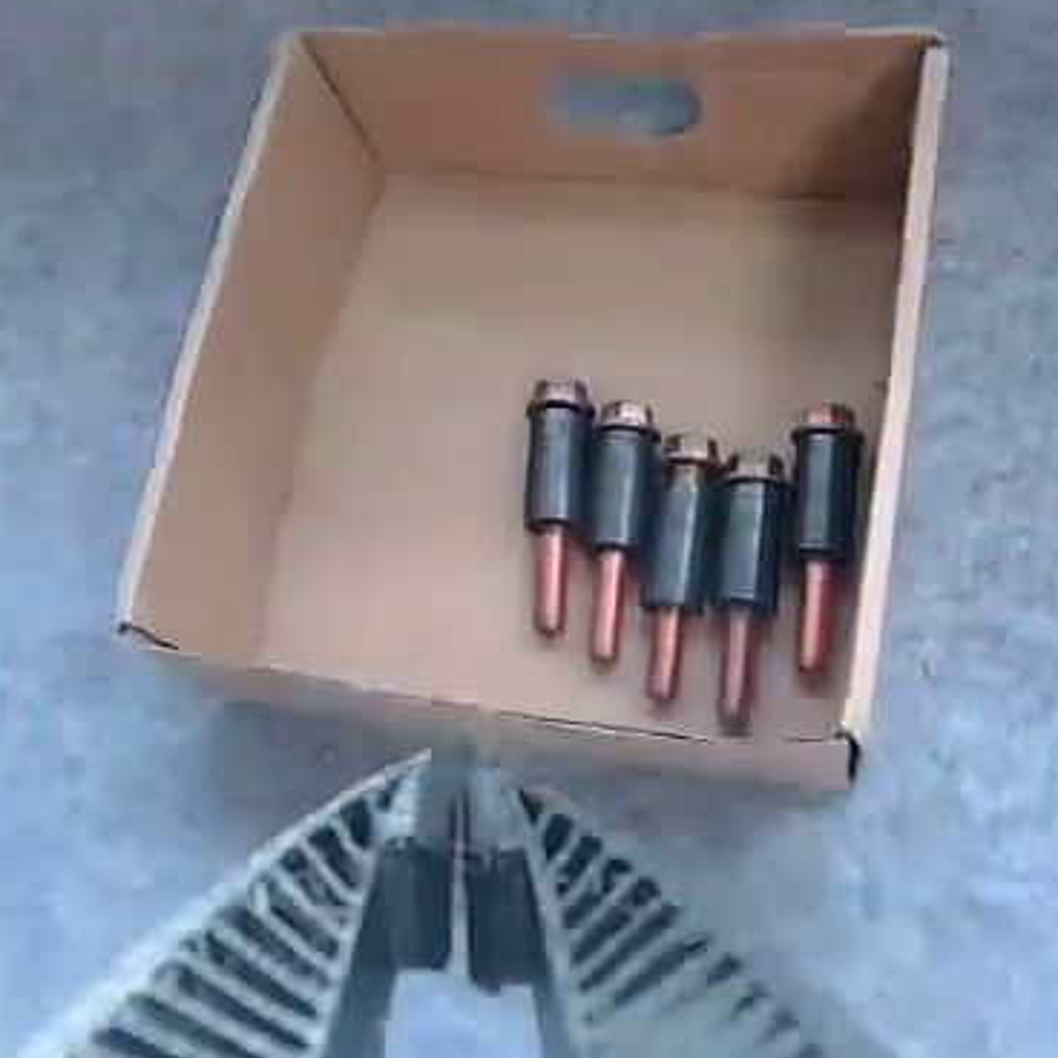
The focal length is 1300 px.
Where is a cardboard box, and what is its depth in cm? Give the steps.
Location: (217, 447)
Endpoints: (485, 740), (574, 35)
Size in the image = sqrt((574 - 485)^2 + (740 - 35)^2) = 711 px
Real size: about 19.6 cm
Distance from the camera = focal length * real size / size in the image = 1300 * 19.6 / 711 = 35.8 cm
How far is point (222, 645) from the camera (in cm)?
37.8
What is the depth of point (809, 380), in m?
0.382
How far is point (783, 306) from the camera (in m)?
0.393
